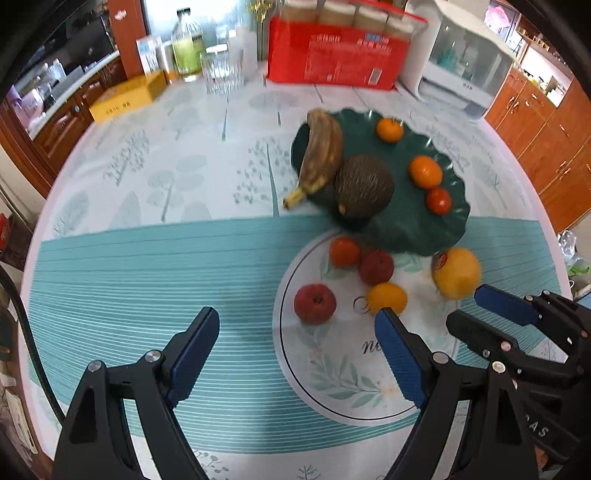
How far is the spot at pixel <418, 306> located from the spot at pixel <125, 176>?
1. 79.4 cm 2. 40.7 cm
2. 40.7 cm
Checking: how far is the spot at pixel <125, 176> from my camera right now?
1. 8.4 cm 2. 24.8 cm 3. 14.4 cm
2. 24.8 cm
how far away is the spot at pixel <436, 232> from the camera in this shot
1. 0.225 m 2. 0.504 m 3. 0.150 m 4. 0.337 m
1. 0.225 m
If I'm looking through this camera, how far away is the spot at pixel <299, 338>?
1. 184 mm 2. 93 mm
1. 184 mm
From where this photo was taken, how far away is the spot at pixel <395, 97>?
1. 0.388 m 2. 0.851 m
1. 0.388 m
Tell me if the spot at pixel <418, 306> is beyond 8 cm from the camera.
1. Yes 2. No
1. Yes
